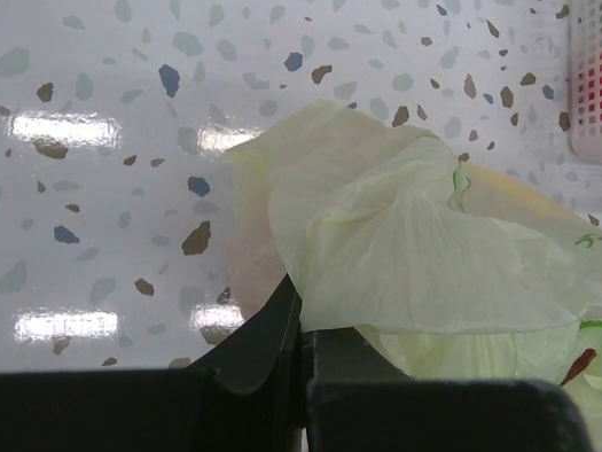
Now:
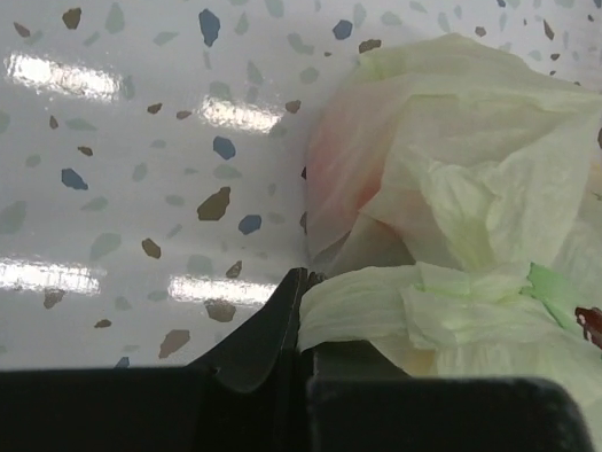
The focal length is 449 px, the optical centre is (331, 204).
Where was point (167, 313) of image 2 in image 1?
[167, 344]
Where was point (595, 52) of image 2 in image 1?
[543, 41]
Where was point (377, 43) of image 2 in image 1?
[328, 68]
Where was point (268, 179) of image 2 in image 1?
[244, 208]
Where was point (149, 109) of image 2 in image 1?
[125, 162]
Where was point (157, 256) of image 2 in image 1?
[151, 293]
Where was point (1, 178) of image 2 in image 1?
[1, 243]
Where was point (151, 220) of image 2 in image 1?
[141, 262]
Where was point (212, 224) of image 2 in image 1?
[197, 257]
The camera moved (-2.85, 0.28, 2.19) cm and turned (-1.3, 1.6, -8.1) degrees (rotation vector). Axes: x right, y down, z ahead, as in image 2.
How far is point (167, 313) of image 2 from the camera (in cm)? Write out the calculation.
In image 1: (167, 344)
Lens distortion: small
Without the rotation = (167, 344) rotated by (1.3, -1.6, 8.1) degrees = (136, 309)
Shift in x = 136 - 167 = -31 px
Pixels from centre = 136 - 331 = -195 px
Depth = (focal length * move right - pixels from centre * move ahead) / shift = (449 * (-2.85) - (-195) * 2.19) / (-31) = (-1279.65 - (-427.05)) / (-31) = -852.6 / (-31) = 27.5 cm
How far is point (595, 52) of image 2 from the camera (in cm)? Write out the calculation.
In image 1: (543, 41)
Lens distortion: small
Without the rotation = (543, 41) rotated by (1.3, -1.6, 8.1) degrees = (551, 62)
Shift in x = 551 - 595 = -44 px
Pixels from centre = 551 - 331 = 220 px
Depth = (focal length * move right - pixels from centre * move ahead) / shift = (449 * (-2.85) - 220 * 2.19) / (-44) = (-1279.65 - 481.8) / (-44) = -1761.45 / (-44) = 40.0 cm
